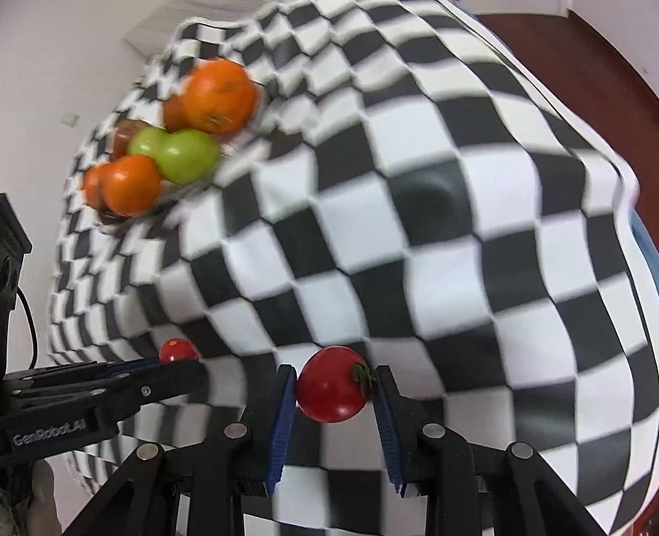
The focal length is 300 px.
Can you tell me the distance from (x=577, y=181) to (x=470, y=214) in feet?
0.26

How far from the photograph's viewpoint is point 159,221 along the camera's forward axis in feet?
0.90

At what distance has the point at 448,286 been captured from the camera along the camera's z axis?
0.16m

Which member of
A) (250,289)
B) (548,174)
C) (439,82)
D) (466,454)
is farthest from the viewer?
(250,289)

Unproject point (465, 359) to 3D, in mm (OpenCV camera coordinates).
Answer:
(81, 53, 158)

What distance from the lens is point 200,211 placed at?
23.0 centimetres

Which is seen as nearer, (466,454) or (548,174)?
(466,454)

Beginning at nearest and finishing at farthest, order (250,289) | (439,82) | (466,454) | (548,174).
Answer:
(466,454) → (548,174) → (439,82) → (250,289)

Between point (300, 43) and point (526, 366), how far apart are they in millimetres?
377

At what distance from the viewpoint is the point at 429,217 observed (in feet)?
0.52

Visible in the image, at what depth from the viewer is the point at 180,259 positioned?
9.12 inches

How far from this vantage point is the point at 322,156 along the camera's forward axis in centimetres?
18.6

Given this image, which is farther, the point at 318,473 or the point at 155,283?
the point at 155,283

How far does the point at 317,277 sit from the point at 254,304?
5.9 cm

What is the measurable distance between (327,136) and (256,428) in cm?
17.8

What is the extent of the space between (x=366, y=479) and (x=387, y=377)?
4.33 inches

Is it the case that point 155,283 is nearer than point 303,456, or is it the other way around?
point 303,456

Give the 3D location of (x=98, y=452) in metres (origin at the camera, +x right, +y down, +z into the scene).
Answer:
(-0.345, 0.258, 0.275)

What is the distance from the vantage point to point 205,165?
276mm

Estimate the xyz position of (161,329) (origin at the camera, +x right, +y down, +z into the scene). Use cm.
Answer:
(-16.4, 5.7, 25.3)

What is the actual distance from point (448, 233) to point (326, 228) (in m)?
0.07

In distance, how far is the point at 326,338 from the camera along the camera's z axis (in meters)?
0.21

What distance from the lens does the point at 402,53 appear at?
190 millimetres
